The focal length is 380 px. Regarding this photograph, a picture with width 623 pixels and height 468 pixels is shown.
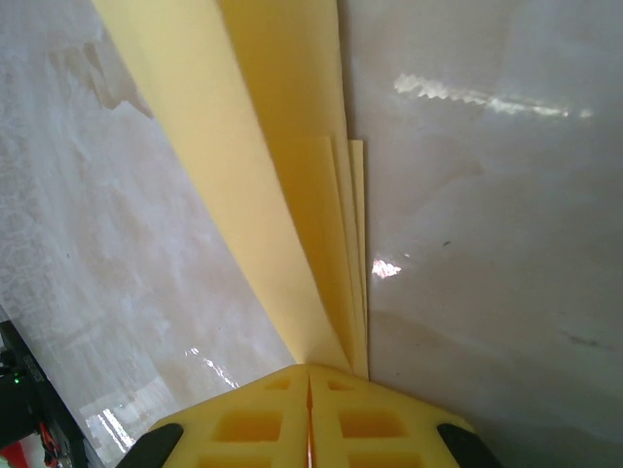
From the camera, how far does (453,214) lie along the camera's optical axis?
0.198 ft

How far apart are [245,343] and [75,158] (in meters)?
0.115

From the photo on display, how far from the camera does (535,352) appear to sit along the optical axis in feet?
0.187

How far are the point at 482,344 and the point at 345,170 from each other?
0.121ft

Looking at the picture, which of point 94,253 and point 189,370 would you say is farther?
point 94,253

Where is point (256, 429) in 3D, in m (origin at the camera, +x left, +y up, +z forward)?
(0.010, -0.036, 0.071)

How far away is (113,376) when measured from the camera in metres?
0.203

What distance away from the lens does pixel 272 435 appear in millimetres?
71

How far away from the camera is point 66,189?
17.7cm

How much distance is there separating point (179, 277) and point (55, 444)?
1.038ft

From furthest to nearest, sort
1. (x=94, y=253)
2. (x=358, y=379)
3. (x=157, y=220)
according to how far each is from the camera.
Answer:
(x=94, y=253)
(x=157, y=220)
(x=358, y=379)

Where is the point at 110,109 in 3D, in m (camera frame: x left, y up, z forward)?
(0.068, 0.043, 0.127)

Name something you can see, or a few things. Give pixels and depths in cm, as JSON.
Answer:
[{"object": "glossy marbled table", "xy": [486, 253], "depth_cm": 5.9}]

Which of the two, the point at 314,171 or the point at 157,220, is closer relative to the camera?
the point at 314,171

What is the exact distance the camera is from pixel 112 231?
0.153 m

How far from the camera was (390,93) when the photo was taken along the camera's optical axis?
0.062 metres

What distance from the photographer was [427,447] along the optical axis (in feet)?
0.185
